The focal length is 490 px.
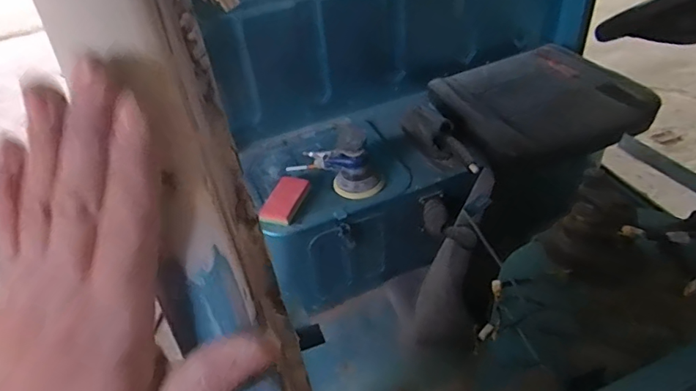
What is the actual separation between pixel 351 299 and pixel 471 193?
42.1 centimetres

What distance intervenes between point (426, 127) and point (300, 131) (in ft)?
1.17

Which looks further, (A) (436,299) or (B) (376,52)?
(B) (376,52)

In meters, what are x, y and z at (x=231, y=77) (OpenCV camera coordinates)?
(-0.277, -0.280, 1.172)

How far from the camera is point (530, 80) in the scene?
1.28m

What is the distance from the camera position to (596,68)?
135.6cm

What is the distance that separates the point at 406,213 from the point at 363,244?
0.398 ft

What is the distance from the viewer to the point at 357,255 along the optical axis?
46.17 inches

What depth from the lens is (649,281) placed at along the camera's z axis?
2.417 ft

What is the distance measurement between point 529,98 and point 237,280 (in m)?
1.17

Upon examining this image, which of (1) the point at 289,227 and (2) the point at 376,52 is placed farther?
(2) the point at 376,52

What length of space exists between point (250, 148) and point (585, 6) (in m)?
1.04

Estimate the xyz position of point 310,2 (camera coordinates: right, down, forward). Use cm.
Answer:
(-9.0, -46.2, 118.3)

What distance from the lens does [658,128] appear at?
241.0cm

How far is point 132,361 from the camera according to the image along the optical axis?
18.3 centimetres

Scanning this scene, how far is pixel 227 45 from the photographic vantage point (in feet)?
3.68

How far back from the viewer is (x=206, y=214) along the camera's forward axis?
0.18 m

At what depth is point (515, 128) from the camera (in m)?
1.06

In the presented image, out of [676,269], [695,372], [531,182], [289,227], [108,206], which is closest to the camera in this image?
[108,206]

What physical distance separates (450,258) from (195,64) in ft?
3.27

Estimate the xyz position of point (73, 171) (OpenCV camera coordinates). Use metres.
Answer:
(-0.091, -0.008, 0.163)

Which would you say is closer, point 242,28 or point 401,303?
point 242,28

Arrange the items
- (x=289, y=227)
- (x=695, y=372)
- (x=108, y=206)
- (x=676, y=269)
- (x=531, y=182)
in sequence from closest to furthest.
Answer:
(x=108, y=206)
(x=695, y=372)
(x=676, y=269)
(x=289, y=227)
(x=531, y=182)
